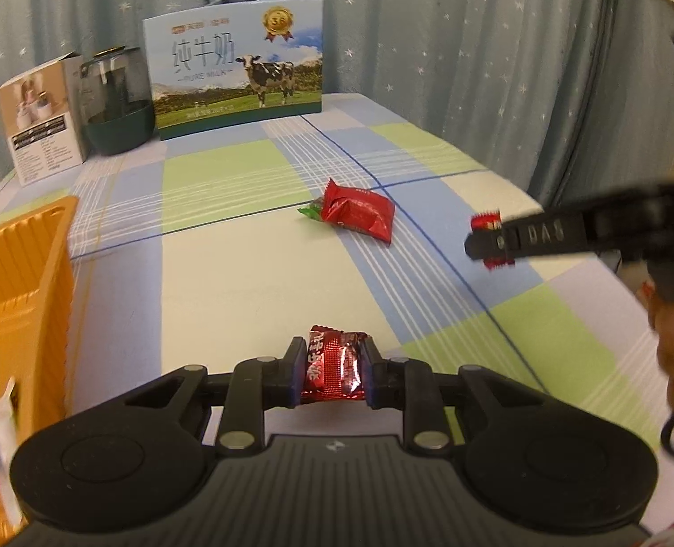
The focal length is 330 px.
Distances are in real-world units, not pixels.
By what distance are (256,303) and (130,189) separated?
9.68 inches

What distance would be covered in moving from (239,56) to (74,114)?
11.00 inches

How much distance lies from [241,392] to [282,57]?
1.676 feet

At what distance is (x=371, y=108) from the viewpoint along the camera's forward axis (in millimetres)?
553

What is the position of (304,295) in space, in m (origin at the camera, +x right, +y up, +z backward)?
(-0.022, -0.015, -0.229)

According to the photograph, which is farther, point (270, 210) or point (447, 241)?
point (270, 210)

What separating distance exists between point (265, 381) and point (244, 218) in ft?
0.72

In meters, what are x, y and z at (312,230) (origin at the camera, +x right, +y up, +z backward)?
(-0.021, 0.036, -0.281)

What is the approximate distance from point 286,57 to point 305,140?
161 millimetres

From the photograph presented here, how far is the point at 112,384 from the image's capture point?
16.5 centimetres

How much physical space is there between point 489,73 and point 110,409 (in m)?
1.13

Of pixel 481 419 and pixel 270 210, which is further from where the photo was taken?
pixel 270 210

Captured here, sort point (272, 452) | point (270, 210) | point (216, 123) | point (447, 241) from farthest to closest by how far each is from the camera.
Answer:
point (216, 123) > point (270, 210) > point (447, 241) > point (272, 452)

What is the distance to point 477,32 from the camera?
717 mm

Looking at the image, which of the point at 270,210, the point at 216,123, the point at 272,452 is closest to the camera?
the point at 272,452

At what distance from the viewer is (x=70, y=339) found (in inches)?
7.23

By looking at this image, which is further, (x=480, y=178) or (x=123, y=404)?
(x=480, y=178)

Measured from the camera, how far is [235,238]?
270 millimetres

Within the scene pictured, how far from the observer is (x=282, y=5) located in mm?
373

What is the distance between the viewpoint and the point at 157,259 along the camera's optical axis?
0.25 m

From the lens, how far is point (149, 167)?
368mm

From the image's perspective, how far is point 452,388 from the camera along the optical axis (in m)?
0.09

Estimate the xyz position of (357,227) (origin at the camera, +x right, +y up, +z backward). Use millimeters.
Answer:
(17, 38, -271)
